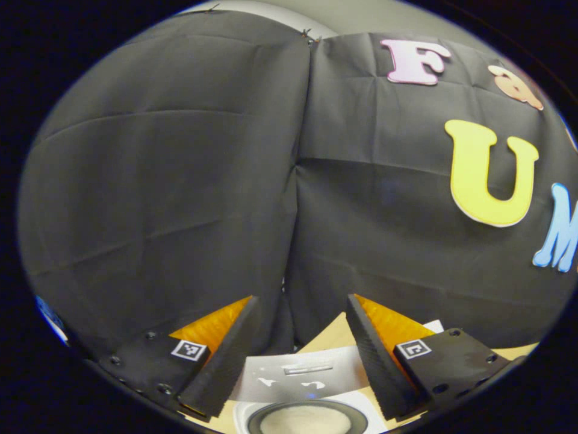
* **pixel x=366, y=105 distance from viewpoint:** 20 inches
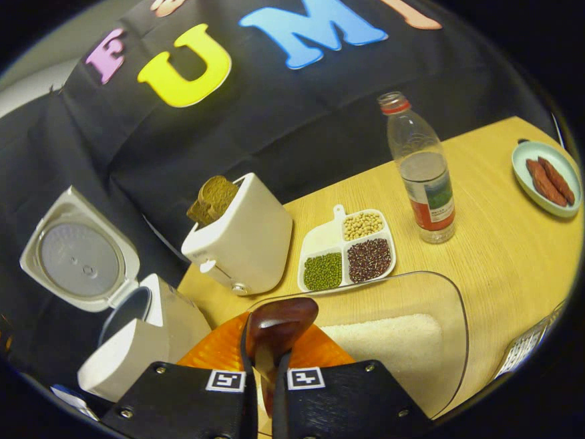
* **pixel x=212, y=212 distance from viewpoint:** 13 inches
